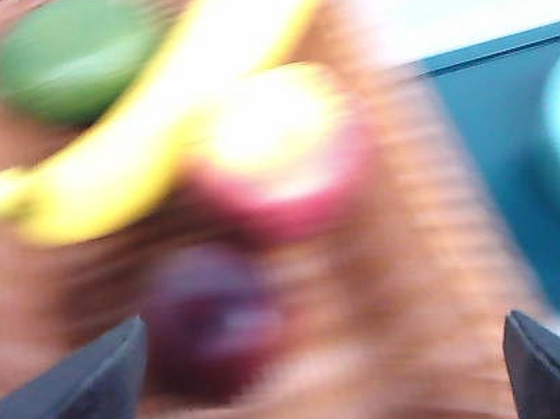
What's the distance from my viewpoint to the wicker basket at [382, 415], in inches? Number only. 10.5
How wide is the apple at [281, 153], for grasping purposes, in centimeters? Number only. 7.1
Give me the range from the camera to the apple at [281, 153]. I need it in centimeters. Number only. 24.3
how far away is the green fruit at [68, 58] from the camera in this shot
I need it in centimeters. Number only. 27.4
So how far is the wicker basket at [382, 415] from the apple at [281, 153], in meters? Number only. 0.119
